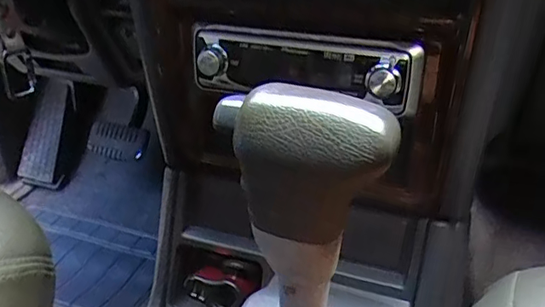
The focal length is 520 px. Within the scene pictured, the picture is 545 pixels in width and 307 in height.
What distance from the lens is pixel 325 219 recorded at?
0.251 m

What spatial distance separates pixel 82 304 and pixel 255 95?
671mm

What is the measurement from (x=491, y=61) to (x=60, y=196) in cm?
93.9

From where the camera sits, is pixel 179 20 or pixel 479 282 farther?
pixel 479 282

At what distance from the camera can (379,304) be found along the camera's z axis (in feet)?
1.459

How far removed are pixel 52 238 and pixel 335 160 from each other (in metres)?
0.887

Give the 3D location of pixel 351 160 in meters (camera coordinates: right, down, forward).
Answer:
(0.035, 0.003, 0.231)

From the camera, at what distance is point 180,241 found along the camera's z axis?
0.516m

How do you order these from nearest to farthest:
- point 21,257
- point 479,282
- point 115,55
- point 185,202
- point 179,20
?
1. point 21,257
2. point 179,20
3. point 185,202
4. point 115,55
5. point 479,282

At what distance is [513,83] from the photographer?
0.450m

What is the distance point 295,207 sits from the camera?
0.828ft

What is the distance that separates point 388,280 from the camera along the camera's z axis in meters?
0.455

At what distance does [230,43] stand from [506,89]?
246 mm

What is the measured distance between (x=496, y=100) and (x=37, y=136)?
93.5 cm

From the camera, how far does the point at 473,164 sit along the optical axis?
0.634 meters

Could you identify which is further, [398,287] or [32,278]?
[398,287]

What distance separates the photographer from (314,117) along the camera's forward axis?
0.781ft

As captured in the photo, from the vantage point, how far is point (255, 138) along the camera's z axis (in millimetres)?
245

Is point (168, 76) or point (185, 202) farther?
point (185, 202)

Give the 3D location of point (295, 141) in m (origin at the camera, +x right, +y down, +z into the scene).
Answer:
(0.011, -0.005, 0.237)

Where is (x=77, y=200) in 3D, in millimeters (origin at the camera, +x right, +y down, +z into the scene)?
(-401, 97, 1077)

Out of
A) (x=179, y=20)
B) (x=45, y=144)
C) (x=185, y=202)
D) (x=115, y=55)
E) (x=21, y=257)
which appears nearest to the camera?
(x=21, y=257)

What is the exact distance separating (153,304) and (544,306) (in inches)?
13.86
